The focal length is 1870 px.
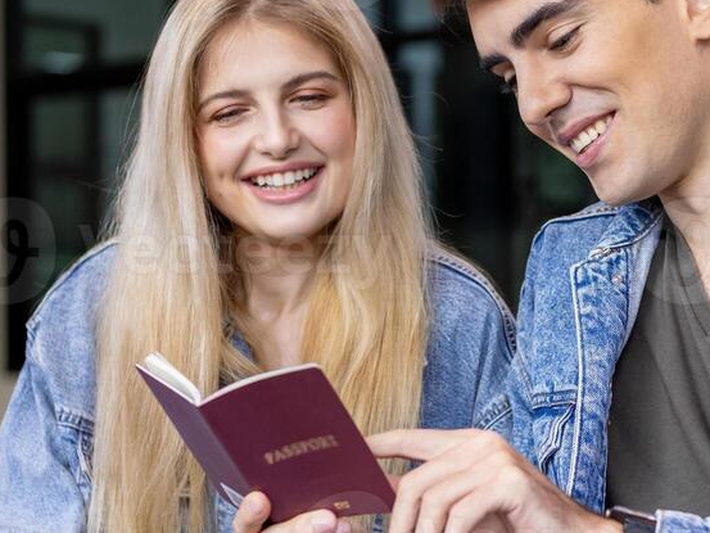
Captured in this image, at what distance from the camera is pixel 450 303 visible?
6.81 feet

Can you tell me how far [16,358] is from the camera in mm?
8496

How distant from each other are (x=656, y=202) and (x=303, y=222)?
0.40 m

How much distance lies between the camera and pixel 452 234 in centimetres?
739

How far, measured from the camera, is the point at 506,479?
139 centimetres

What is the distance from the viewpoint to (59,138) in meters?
8.64

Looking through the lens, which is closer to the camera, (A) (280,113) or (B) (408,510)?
(B) (408,510)

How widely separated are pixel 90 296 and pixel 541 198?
530 cm

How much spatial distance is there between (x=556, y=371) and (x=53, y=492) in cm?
56

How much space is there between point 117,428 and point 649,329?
570mm

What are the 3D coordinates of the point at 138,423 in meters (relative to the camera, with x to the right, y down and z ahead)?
(-0.22, 0.16, 1.94)

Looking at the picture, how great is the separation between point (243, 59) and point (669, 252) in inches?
20.5

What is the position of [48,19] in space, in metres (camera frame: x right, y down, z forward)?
(-1.41, -1.14, 8.68)

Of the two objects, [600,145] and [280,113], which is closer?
[600,145]

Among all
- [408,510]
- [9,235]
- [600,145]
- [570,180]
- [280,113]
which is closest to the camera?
[408,510]

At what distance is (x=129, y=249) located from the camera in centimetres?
202

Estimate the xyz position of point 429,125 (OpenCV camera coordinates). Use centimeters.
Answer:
(30, -57, 751)

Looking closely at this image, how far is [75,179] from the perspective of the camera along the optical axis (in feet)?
28.2

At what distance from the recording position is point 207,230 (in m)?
2.01

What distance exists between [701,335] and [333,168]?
491 mm

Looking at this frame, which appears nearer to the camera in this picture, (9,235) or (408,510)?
(408,510)

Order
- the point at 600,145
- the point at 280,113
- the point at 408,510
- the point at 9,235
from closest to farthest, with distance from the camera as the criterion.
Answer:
the point at 408,510 → the point at 600,145 → the point at 280,113 → the point at 9,235

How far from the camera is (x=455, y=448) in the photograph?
1.43 meters
